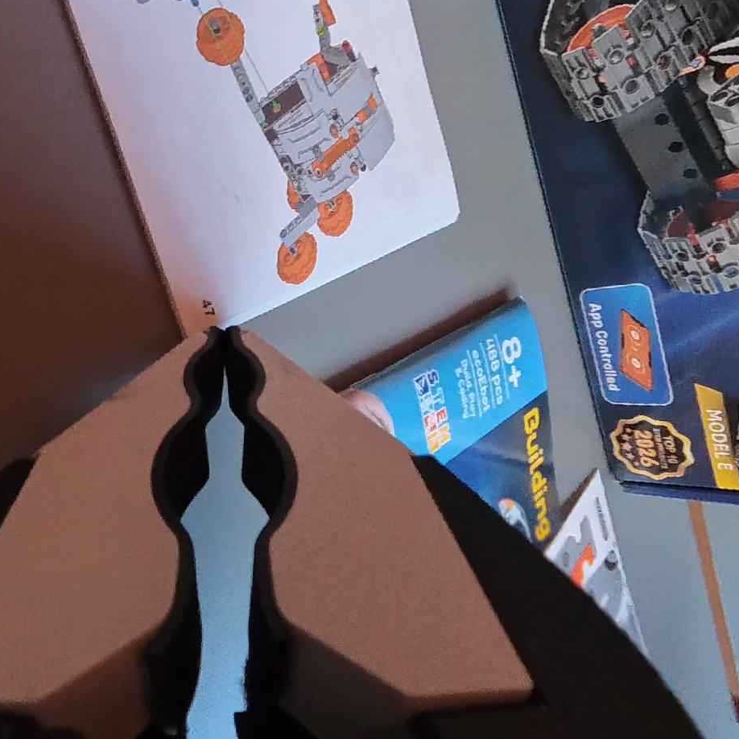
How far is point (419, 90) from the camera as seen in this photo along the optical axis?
0.725 feet

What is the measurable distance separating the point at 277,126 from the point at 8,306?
88 millimetres

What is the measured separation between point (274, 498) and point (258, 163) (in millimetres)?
97

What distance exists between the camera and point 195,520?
0.144 meters

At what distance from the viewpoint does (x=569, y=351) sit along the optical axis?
0.300m

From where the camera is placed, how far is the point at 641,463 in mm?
313

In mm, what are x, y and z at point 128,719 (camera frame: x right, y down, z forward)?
(-27, 38, 66)

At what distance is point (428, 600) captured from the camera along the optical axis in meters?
0.077

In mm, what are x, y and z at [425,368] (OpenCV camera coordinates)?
(14, 0, 207)

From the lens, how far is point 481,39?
0.254 m

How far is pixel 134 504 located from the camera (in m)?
0.082

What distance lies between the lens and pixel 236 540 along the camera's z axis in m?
0.154

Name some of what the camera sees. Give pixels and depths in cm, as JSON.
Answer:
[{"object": "grey table", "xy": [487, 279], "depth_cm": 25.0}, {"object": "white instruction booklet page", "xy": [256, 86], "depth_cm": 16.6}, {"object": "smaller blue booklet", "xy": [490, 412], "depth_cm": 23.5}]
